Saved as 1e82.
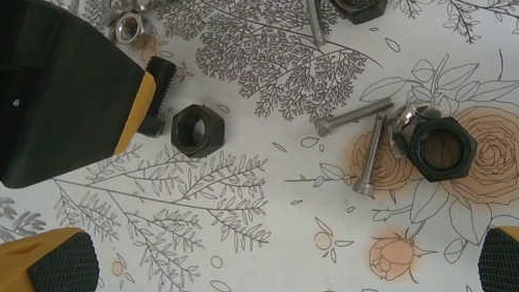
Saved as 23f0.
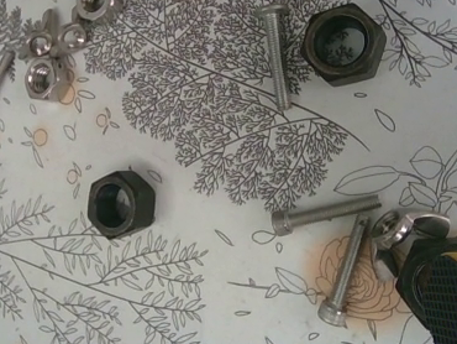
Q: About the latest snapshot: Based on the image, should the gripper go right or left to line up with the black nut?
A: left
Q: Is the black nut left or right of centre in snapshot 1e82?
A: right
